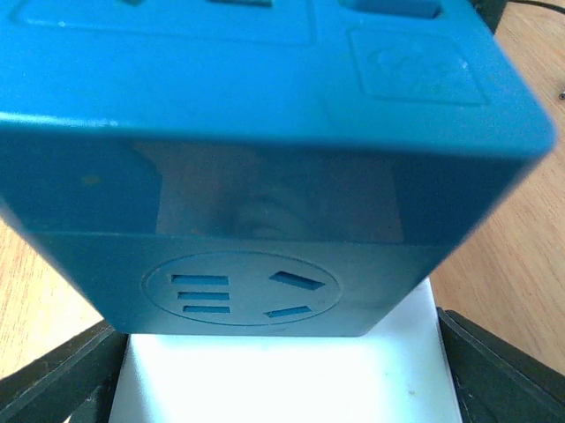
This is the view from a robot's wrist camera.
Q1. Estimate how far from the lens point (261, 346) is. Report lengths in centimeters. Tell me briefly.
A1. Point (261, 346) is at a depth of 8.0 cm.

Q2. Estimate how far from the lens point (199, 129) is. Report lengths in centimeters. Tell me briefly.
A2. Point (199, 129) is at a depth of 2.9 cm.

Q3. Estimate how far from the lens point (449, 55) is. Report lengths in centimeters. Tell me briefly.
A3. Point (449, 55) is at a depth of 3.7 cm.

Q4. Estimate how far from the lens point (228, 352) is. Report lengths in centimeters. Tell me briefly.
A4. Point (228, 352) is at a depth of 7.9 cm.

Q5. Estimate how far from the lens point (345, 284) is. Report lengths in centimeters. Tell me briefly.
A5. Point (345, 284) is at a depth of 5.4 cm.

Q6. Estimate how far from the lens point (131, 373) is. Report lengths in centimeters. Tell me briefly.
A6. Point (131, 373) is at a depth of 7.9 cm.

